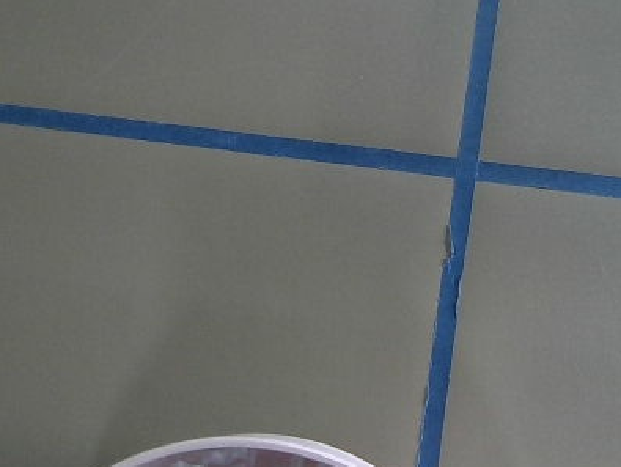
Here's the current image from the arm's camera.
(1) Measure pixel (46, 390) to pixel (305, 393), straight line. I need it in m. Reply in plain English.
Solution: Between pixel (46, 390) and pixel (305, 393), the distance is 0.133 m.
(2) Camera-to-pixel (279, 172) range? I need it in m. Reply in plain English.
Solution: The distance from the camera to pixel (279, 172) is 0.370 m.
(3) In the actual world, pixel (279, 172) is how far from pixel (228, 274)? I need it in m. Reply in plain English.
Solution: The actual distance between pixel (279, 172) and pixel (228, 274) is close to 0.057 m.
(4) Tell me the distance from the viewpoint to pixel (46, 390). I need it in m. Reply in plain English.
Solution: In camera coordinates, pixel (46, 390) has a depth of 0.387 m.
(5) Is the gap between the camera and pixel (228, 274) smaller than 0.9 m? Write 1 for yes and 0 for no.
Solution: 1
